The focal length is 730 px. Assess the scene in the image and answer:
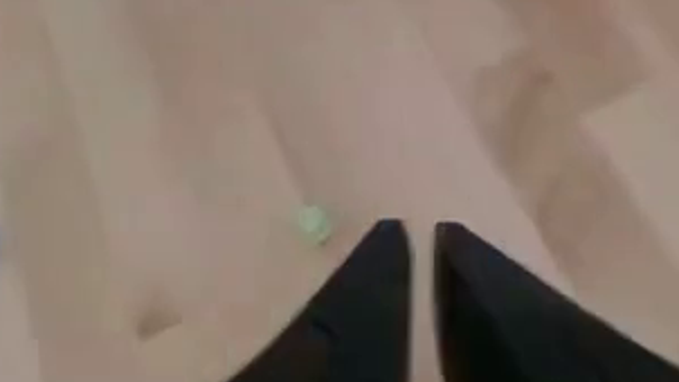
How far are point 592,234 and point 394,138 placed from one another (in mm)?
104

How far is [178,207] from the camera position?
36.6 centimetres

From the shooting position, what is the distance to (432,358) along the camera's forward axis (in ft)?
1.05

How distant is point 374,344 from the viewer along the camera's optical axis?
70 mm

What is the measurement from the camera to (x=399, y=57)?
38.2cm

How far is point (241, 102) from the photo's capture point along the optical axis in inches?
15.12

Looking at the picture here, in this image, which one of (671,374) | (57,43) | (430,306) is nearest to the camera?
(671,374)

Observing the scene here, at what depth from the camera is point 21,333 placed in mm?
352

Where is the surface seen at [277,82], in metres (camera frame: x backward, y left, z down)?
(-0.386, 0.033, -0.058)

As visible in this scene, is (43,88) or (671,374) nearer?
(671,374)

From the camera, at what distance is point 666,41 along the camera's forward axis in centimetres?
36.3

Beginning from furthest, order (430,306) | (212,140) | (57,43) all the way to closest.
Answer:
(57,43) → (212,140) → (430,306)

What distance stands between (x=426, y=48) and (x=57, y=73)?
0.21 metres

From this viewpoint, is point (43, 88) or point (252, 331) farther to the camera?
point (43, 88)

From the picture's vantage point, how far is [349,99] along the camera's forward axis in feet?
1.23

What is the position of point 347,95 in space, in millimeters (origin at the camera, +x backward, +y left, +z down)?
(-377, -4, -50)

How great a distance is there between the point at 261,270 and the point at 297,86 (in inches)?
3.93

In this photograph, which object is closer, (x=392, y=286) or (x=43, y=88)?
(x=392, y=286)

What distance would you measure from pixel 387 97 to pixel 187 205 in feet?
0.38

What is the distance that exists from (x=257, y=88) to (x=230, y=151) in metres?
0.04

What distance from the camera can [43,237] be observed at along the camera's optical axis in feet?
1.21

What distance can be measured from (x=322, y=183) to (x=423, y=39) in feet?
0.32

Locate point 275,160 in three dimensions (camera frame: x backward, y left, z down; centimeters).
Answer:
(-36.8, 3.2, -1.6)
